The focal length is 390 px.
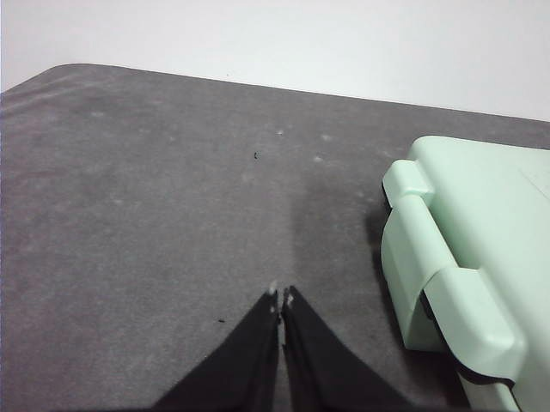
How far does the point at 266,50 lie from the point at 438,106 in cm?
32.3

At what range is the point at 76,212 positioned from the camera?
1.076 feet

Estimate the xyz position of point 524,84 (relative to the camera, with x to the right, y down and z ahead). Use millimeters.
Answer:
(423, -213, 681)

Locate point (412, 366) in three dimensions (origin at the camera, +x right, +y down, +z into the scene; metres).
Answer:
(0.081, 0.100, 0.243)

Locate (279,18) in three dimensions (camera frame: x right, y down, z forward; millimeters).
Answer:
(-3, -302, 627)

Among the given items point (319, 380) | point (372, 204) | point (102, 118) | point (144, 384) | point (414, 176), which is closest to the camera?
point (319, 380)

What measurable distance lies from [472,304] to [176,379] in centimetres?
15.9

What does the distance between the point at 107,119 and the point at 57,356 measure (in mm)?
342

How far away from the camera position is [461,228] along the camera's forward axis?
22.9 centimetres

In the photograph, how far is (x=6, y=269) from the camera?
26.7 cm

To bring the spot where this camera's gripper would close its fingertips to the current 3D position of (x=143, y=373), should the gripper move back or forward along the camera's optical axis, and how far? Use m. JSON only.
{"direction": "forward", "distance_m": 0.095}

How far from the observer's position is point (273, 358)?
0.104 m

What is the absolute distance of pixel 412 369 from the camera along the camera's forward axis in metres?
0.241

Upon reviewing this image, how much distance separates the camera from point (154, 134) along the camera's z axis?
1.545 feet

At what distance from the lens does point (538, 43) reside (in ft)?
2.104

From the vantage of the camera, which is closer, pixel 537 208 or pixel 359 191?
pixel 537 208

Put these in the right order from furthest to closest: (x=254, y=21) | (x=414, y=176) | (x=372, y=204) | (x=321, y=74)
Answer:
(x=321, y=74) > (x=254, y=21) > (x=372, y=204) > (x=414, y=176)

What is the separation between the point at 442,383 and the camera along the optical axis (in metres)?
0.235

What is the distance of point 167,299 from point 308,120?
0.384 m

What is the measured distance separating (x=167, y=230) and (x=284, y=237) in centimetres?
9.8

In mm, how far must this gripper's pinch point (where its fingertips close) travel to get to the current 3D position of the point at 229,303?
153

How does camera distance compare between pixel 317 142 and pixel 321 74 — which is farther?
pixel 321 74

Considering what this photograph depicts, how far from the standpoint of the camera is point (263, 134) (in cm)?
51.2

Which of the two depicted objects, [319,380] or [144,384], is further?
[144,384]

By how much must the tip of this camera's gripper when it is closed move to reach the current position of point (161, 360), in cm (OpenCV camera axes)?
(-7.0, 5.9, 10.2)

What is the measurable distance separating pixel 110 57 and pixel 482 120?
0.641 metres

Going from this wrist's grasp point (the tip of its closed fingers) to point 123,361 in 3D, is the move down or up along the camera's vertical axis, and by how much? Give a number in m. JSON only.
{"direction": "down", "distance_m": 0.059}
